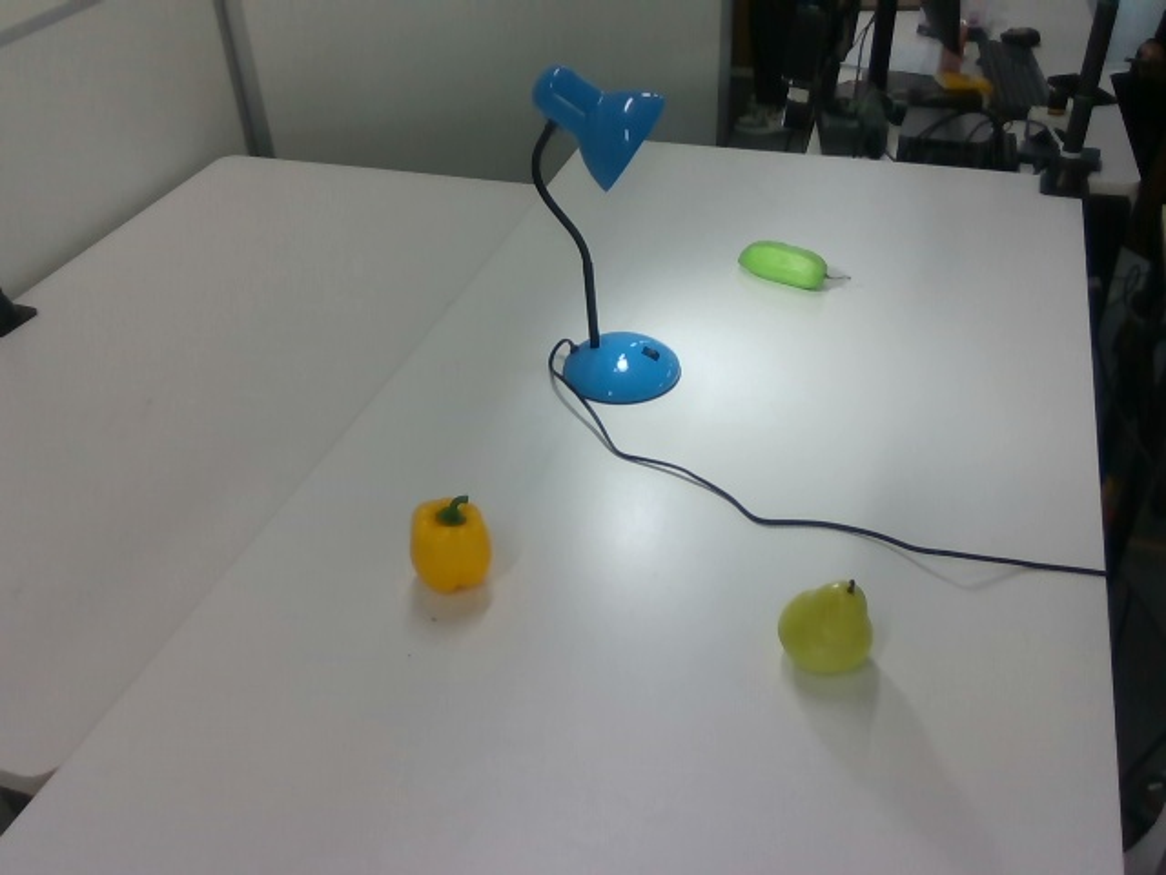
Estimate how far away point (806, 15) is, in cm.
90.5
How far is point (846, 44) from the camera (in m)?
0.995
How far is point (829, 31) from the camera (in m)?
0.940
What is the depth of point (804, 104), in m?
0.953
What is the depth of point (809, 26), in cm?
90.7
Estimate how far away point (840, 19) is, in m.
0.942
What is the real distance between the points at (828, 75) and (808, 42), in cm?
12.6
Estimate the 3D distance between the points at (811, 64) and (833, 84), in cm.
12.4
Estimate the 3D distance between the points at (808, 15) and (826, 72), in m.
0.131
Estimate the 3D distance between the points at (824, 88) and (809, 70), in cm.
12.5
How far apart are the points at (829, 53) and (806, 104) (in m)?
0.045
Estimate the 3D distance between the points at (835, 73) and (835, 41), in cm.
8.7
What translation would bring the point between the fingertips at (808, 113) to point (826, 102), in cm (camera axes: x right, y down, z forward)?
2.3, -1.9, 3.1
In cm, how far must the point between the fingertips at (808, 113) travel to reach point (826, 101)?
4.4
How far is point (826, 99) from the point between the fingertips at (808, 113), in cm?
4.4
